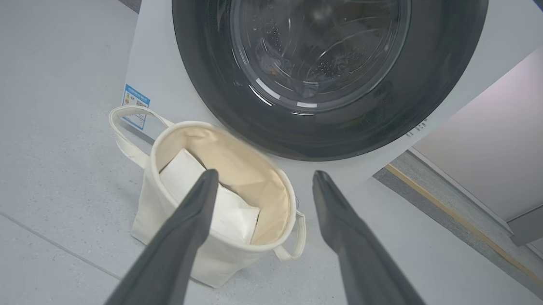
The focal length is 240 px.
### Tell me how far into the scene the metal-faced cabinet @ x=510, y=152 sits, measured from the camera. I need it in cm. Round it. Write numbers in words.
One hundred thirty-six centimetres.

### Estimate how far from the lens pixel x=348, y=96 is. I need it in cm. Round it. Write numbers in words.
Forty-seven centimetres.

### What is the distance between the metal-faced cabinet @ x=510, y=152 and pixel x=492, y=112, measured point to point? I need it in cm. Round it. Write numbers in words.
Thirty-two centimetres.

### What is the distance between the camera and pixel x=234, y=178? I need it in cm. Round it. Write numbers in words.
Sixty centimetres.

